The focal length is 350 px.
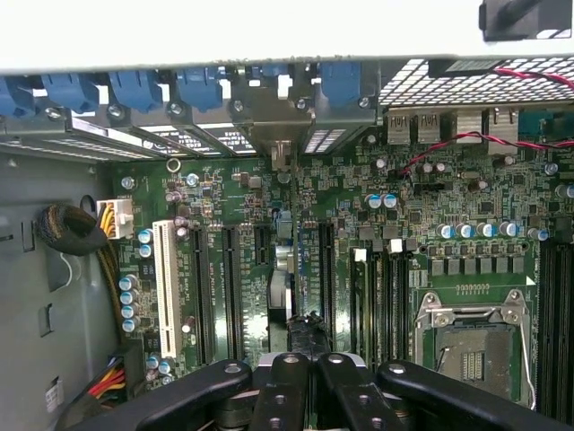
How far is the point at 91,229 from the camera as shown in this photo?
0.617ft

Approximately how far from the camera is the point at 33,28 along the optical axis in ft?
0.241

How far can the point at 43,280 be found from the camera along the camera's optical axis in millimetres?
171

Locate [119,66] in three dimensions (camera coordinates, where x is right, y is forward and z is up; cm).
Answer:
(-3.6, 7.6, 3.3)

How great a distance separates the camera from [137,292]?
0.749ft

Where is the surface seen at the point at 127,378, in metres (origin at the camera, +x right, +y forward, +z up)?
(-0.096, 0.212, -0.096)

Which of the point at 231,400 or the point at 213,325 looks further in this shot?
the point at 213,325

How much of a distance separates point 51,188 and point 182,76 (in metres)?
0.121

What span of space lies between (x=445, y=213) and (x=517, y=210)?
0.047 metres

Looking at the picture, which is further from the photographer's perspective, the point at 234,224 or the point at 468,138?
the point at 234,224

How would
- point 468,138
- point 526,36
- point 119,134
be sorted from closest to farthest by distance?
1. point 526,36
2. point 119,134
3. point 468,138

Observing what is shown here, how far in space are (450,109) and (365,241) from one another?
0.091 metres

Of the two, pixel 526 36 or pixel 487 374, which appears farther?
pixel 487 374

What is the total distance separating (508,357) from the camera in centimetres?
23.2

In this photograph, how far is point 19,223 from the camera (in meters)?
0.157

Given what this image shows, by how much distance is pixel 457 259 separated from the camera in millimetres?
227

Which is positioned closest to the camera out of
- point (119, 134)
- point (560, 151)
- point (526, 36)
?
point (526, 36)

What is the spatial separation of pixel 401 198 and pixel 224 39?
176 millimetres

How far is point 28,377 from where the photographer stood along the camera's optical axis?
0.524ft

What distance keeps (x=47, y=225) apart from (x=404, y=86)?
174mm

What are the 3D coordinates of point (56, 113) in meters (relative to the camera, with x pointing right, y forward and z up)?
(-0.075, 0.114, 0.034)

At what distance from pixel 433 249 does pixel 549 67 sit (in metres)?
0.133

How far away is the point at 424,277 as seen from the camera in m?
0.228
